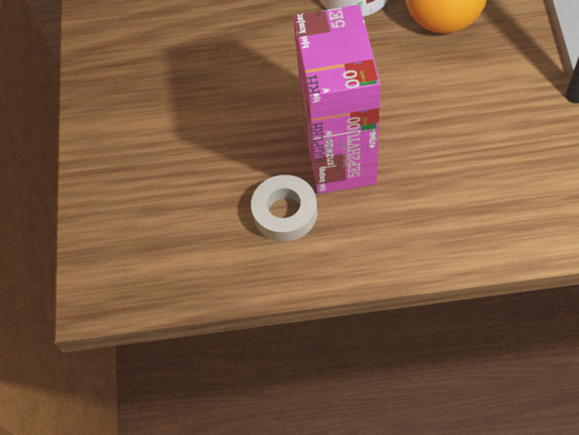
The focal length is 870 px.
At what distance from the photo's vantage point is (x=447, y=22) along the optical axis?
867 millimetres

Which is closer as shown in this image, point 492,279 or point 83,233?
point 492,279

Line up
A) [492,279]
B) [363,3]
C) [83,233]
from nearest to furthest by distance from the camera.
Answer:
[492,279] < [83,233] < [363,3]

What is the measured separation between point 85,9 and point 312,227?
0.376m

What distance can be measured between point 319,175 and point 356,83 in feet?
0.419

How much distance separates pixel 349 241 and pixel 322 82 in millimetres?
171

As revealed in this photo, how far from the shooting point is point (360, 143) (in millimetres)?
763

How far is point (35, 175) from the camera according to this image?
1180 millimetres

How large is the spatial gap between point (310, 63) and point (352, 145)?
92mm

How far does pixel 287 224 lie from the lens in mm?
794

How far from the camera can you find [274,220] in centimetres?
79.7

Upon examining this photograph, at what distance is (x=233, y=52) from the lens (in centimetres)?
91.9

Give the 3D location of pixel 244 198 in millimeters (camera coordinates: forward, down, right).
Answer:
(833, -18, -43)

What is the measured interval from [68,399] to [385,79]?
641 mm

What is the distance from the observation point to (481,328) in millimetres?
1498

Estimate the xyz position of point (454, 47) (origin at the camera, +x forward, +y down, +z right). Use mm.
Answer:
(902, -176, 171)

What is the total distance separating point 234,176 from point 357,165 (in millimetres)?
127

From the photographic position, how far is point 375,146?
77.1cm

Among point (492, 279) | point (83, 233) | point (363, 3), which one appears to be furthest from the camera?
point (363, 3)

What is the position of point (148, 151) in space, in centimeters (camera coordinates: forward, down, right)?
(86.6, -6.5, -14.1)

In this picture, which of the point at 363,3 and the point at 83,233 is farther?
the point at 363,3

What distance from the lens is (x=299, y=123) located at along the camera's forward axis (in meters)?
0.870

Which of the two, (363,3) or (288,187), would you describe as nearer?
(288,187)
